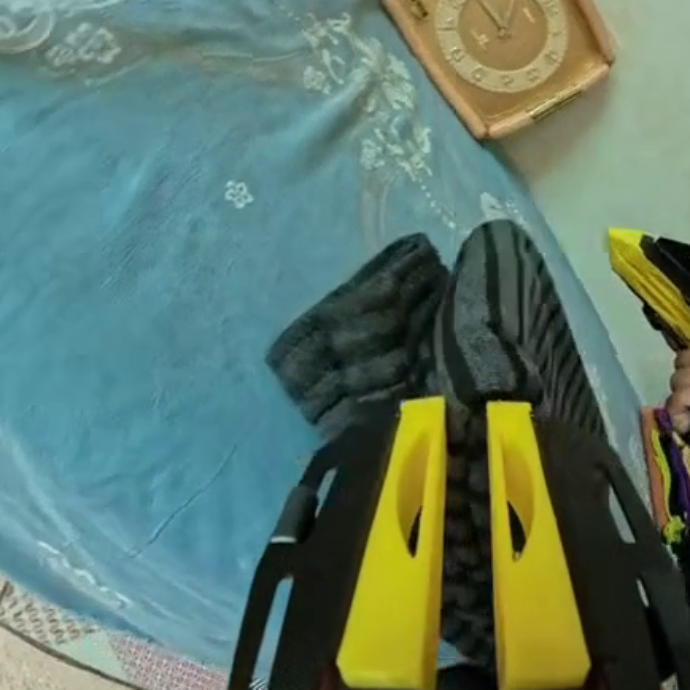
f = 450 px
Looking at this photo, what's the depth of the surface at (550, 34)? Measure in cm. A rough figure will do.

110 cm.

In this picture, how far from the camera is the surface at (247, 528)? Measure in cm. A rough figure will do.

34 cm.

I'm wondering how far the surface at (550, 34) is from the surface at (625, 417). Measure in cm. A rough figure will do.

140 cm.

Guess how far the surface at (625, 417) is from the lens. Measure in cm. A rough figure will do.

149 cm.

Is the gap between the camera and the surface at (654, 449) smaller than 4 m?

Yes.

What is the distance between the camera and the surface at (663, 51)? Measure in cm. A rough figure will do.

103 cm.

